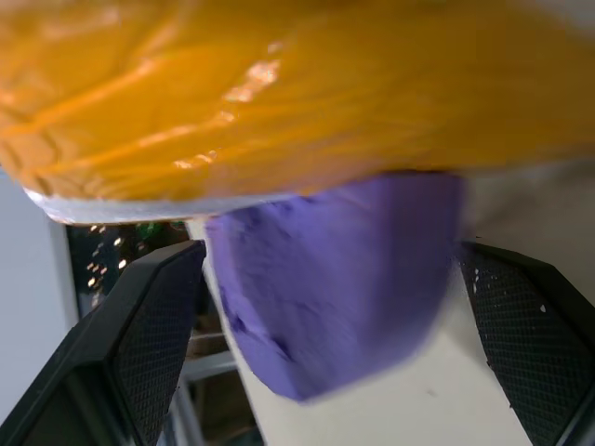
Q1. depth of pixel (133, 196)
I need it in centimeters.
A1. 7.1 centimeters

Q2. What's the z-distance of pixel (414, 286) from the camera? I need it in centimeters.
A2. 7.6 centimeters

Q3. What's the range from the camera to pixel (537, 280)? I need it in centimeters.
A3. 7.1 centimeters

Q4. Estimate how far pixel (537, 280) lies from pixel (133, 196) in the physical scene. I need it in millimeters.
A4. 81 millimeters

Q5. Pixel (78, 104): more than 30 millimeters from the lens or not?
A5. Yes

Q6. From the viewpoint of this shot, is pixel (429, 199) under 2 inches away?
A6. No

